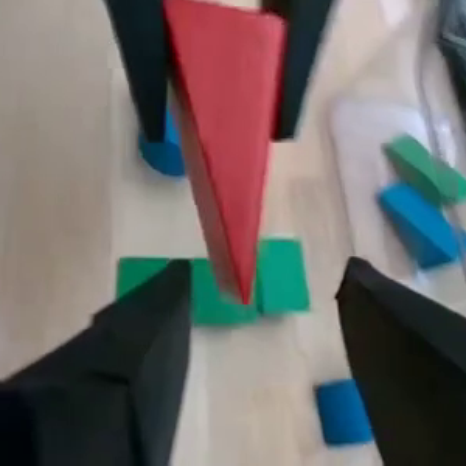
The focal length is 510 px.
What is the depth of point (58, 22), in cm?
27.6
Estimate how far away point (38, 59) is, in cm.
26.2
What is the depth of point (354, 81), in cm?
37.5
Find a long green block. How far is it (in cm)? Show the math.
Position in the image: (424, 170)
Endpoints: (389, 143), (462, 201)
Size in pixels = sqrt((462 - 389)^2 + (201 - 143)^2) = 93 px
Real size ≈ 6.3 cm
Depth = focal length * real size / size in pixels = 510 * 6.3 / 93 = 34.5 cm
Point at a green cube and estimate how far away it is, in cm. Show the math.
Position in the image: (283, 288)
Endpoints: (276, 237), (285, 313)
Size in pixels = sqrt((285 - 276)^2 + (313 - 237)^2) = 77 px
Real size ≈ 3.9 cm
Depth = focal length * real size / size in pixels = 510 * 3.9 / 77 = 25.8 cm
